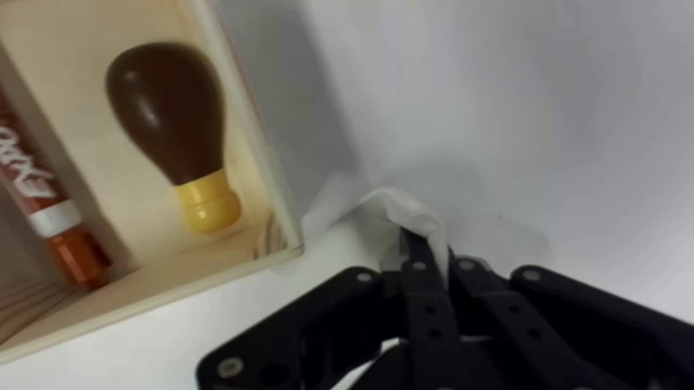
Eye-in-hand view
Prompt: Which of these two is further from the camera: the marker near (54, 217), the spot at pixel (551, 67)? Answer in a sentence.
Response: Of the marker near (54, 217) and the spot at pixel (551, 67), the camera is farther from the spot at pixel (551, 67).

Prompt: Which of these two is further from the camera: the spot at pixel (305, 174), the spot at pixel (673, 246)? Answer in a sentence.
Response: Of the spot at pixel (305, 174) and the spot at pixel (673, 246), the camera is farther from the spot at pixel (673, 246).

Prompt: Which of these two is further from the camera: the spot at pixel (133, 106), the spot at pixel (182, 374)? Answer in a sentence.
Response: Of the spot at pixel (133, 106) and the spot at pixel (182, 374), the camera is farther from the spot at pixel (182, 374).

